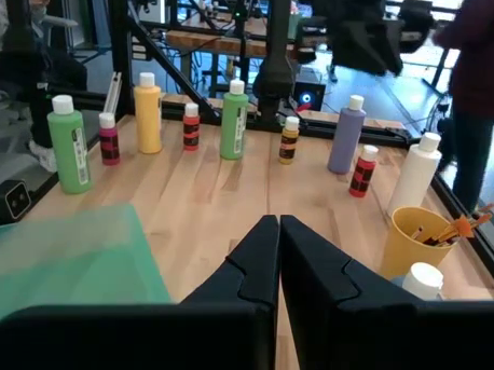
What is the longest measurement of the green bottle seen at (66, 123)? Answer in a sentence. Taking its longest dimension, the green bottle seen at (66, 123) measures about 16.3 cm.
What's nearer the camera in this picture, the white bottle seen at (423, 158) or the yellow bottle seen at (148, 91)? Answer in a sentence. From the camera's viewpoint, the closer of the white bottle seen at (423, 158) and the yellow bottle seen at (148, 91) is the white bottle.
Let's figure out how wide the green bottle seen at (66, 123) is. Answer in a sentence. In reality, the green bottle seen at (66, 123) is 5.0 cm wide.
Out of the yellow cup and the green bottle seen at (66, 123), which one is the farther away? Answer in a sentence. Comparing how far the yellow cup and the green bottle seen at (66, 123) are from the camera, the farther is the green bottle.
